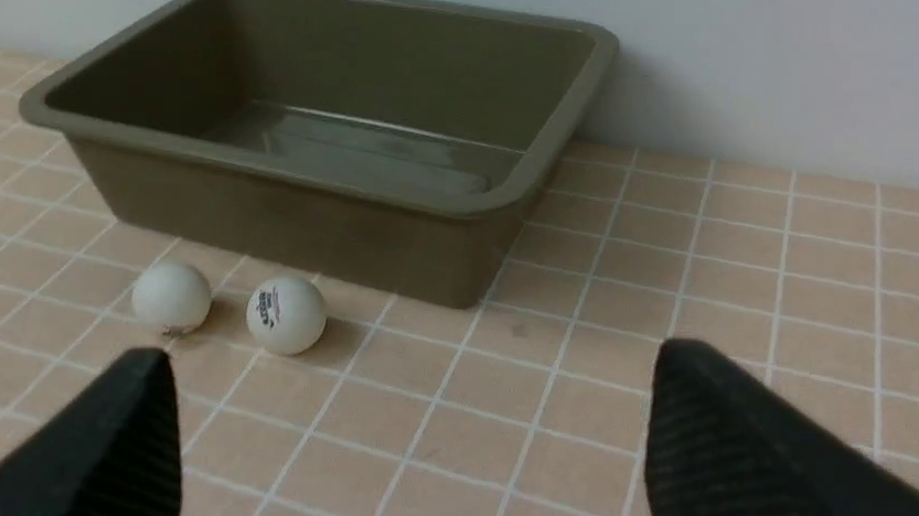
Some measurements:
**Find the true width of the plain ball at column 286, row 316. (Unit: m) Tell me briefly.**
Maybe 0.039 m.

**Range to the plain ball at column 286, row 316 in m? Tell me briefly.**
Estimated at 0.489 m.

